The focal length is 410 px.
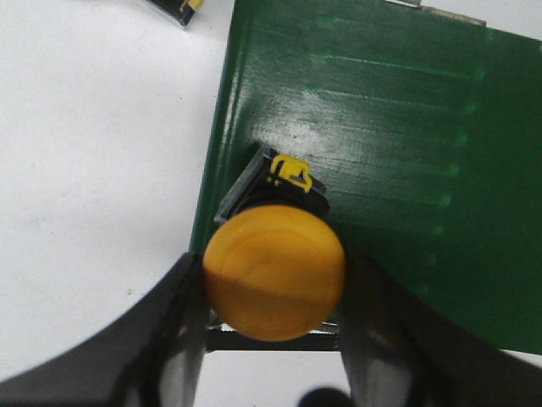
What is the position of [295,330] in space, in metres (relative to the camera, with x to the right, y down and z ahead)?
(0.007, 0.040, 0.116)

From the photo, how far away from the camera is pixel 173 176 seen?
257mm

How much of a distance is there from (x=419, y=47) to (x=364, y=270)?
0.121 meters

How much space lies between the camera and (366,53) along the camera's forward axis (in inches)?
7.26

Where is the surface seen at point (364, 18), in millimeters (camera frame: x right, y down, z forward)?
(40, -72, 182)

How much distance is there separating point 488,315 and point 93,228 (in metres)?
0.227

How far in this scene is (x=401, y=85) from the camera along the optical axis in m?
0.188

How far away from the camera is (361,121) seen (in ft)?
0.620

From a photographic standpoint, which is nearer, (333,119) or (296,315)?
(296,315)

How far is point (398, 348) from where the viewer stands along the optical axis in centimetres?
8.1

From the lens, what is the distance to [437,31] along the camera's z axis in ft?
0.607

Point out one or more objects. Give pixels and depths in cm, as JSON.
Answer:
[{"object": "yellow mushroom-cap push button", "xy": [274, 270], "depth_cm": 11.2}]

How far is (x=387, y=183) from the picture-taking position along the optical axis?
194 millimetres

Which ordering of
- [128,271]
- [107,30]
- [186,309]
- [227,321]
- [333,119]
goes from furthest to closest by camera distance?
[128,271]
[107,30]
[333,119]
[227,321]
[186,309]

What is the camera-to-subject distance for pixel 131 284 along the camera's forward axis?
265mm

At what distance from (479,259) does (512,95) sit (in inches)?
3.08

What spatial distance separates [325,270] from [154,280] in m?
0.180

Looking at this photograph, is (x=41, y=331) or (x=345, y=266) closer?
(x=345, y=266)
